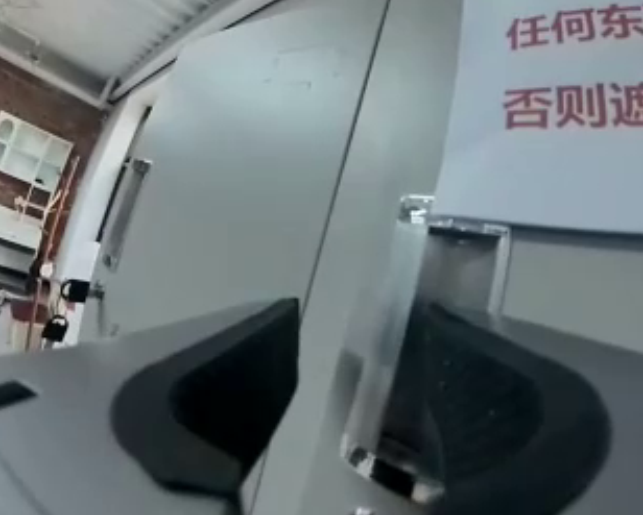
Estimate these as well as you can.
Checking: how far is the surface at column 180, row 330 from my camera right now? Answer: I'd say 8.1 centimetres.
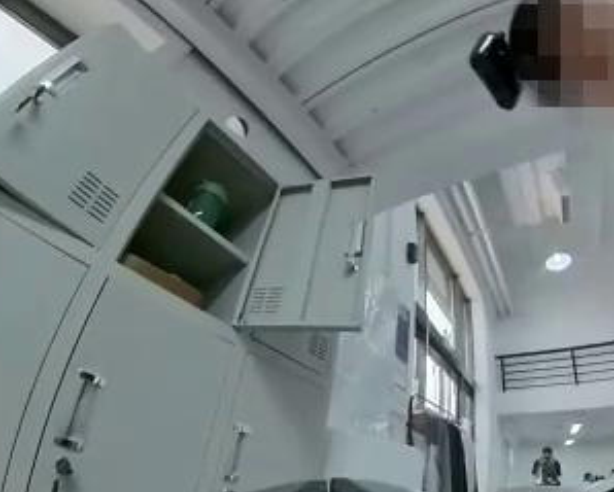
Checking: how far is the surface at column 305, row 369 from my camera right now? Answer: I'd say 70.4 centimetres.
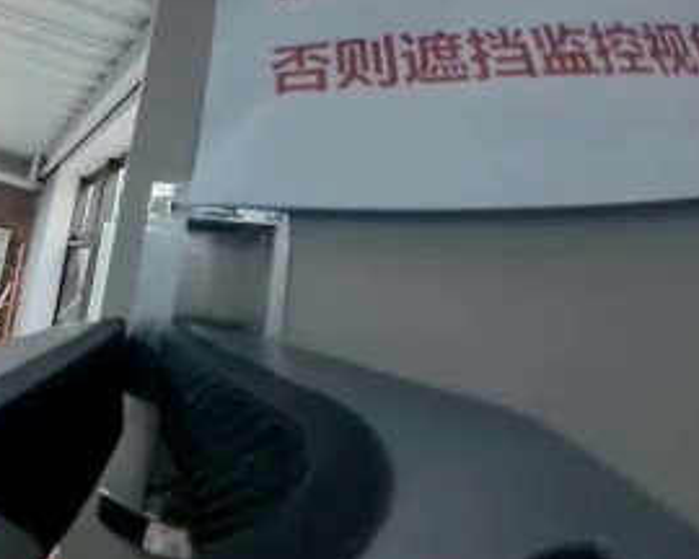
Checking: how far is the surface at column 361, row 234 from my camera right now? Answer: I'd say 12.7 centimetres.
